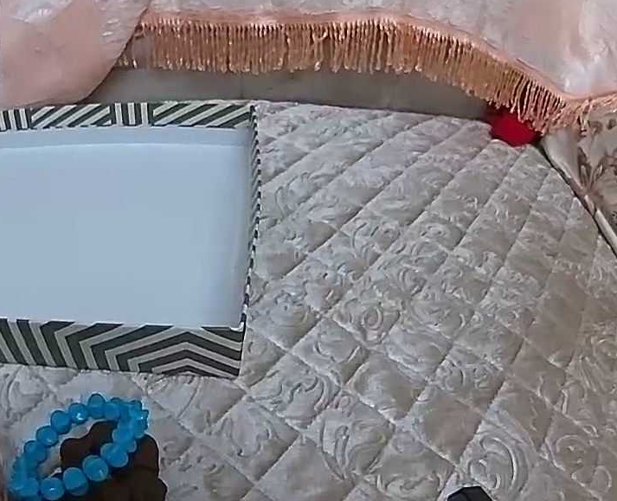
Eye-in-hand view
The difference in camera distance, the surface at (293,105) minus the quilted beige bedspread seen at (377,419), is twenty-six centimetres.
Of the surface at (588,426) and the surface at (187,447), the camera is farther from the surface at (588,426).
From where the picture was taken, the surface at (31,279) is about twenty-nine centimetres away.
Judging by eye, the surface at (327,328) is twenty-nine centimetres from the camera.
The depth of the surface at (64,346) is twenty-three centimetres.
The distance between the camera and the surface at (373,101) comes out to fifty-five centimetres.
